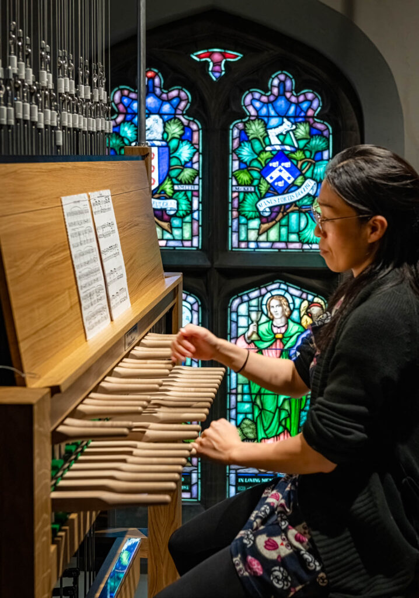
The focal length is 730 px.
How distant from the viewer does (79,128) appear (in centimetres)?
199

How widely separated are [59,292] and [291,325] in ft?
9.95

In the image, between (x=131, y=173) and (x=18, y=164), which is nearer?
(x=18, y=164)

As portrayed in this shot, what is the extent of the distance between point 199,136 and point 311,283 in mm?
1070

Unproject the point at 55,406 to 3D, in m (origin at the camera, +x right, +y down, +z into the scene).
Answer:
(-0.25, 0.17, 1.16)

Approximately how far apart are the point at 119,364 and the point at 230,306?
8.93 ft

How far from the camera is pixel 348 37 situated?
3.92 metres

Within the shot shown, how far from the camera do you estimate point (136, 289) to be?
2041mm

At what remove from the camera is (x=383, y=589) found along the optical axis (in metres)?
1.32

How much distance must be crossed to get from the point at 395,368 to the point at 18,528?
70cm

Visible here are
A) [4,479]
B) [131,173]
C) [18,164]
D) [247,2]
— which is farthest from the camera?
[247,2]

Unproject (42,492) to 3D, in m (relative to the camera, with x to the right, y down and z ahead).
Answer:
(-0.25, 0.29, 1.11)

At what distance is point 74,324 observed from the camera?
4.66 feet

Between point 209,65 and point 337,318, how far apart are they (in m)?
3.01

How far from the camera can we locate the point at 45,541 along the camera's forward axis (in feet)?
3.68

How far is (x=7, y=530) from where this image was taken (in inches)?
42.4

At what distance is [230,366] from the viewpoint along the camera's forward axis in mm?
1878

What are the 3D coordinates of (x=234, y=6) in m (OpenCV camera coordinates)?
(0.14, -1.57, 3.93)

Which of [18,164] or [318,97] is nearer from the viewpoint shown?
[18,164]

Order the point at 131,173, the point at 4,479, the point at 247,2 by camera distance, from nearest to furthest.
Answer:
1. the point at 4,479
2. the point at 131,173
3. the point at 247,2

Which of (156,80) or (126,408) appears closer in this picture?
(126,408)

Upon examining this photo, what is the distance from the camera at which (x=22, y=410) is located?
1050 millimetres

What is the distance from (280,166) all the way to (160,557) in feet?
7.86
